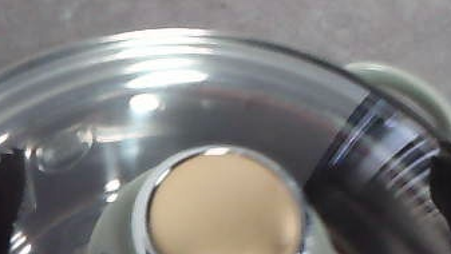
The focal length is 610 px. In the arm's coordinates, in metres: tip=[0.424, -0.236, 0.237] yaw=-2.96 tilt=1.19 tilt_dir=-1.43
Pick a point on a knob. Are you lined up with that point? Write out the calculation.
Knob: at (224, 234)
Spot straight below the gripper: (220, 228)
Error right in the image ≈ 0.001 m
Error up in the image ≈ -0.001 m
Image right, in the arm's axes = (cos(yaw), sin(yaw)) = (cos(-2.96), sin(-2.96)) = (-0.984, -0.181)
Image up, in the arm's axes = (-sin(yaw), cos(yaw)) = (0.181, -0.984)
Move = error right × image right + error up × image up = 0.001 × (-0.984, -0.181) + (-0.001) × (0.181, -0.984) = (-0.001, 0.001) m
New position = tip + move = (0.424, -0.236) + (-0.001, 0.001) = (0.423, -0.235) m
Length of the move = √((-0.001)² + 0.001²) = 0.001 m
Lined up (within 0.02 m)? 0.001 < 0.02, so yes
